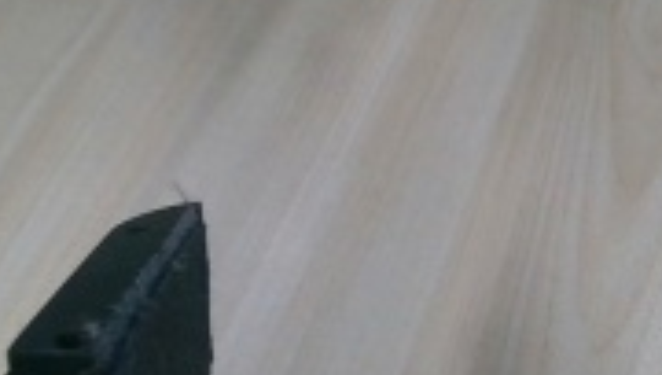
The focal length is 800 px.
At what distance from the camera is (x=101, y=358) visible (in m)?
0.070

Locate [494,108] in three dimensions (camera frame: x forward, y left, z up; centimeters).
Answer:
(21.1, -4.4, 2.1)

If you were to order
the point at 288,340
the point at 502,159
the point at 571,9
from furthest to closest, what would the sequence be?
1. the point at 571,9
2. the point at 502,159
3. the point at 288,340

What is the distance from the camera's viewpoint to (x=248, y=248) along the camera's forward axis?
19.5 centimetres

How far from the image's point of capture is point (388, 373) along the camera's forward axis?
174 mm

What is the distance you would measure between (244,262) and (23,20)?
11.1 cm

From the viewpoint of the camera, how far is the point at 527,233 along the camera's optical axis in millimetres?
190

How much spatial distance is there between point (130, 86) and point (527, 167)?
0.111 meters

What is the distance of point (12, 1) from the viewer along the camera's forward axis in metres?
0.250

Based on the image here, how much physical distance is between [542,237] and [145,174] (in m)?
0.102

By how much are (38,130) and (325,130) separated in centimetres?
7.8

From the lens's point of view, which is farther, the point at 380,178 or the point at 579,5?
the point at 579,5

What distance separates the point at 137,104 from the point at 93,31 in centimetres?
3.3

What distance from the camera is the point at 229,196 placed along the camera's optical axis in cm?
20.4

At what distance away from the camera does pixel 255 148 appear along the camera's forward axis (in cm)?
21.1

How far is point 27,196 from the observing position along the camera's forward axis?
0.688 ft

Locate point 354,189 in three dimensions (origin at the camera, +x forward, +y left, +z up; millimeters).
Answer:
(201, -6, -1)

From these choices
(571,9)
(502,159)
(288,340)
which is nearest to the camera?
(288,340)

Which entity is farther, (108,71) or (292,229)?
(108,71)

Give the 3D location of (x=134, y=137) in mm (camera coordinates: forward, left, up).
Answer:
(217, 52, 13)

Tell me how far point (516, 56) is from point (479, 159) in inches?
1.43

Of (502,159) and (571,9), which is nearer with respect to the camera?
(502,159)

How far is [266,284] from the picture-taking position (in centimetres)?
18.9
